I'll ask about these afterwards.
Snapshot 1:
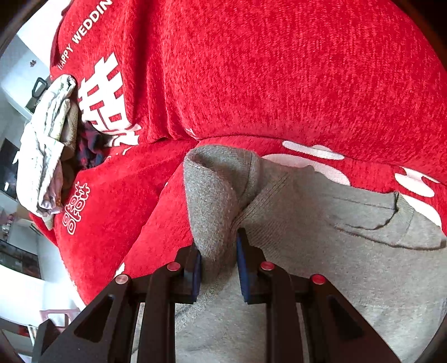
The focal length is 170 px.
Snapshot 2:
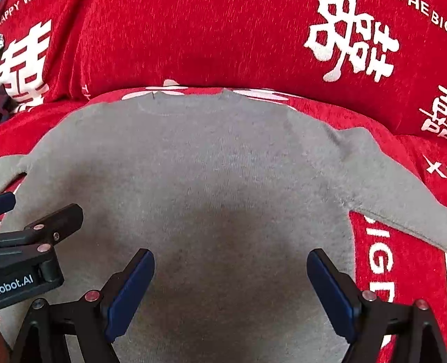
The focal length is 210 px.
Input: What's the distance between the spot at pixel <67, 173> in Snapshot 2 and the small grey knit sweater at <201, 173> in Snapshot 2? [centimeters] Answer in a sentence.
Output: The distance is about 17.4 cm.
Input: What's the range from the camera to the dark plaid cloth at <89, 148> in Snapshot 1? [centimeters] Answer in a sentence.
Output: The camera is 42.0 cm from the dark plaid cloth at <89, 148> in Snapshot 1.
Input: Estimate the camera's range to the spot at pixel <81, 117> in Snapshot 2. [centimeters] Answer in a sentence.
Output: It's about 30.2 cm away.
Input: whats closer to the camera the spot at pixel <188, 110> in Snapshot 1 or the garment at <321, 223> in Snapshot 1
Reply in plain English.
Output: The garment at <321, 223> in Snapshot 1, by the look of it.
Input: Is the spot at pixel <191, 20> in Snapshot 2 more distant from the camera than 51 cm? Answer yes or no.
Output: No
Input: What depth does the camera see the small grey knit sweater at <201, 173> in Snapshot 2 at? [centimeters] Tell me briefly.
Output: About 21.1 cm from the camera.
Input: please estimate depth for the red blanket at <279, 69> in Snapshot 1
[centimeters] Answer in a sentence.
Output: It's 13.5 cm away.
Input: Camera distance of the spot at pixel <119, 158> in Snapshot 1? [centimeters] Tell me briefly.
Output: Roughly 40.4 cm from the viewpoint.
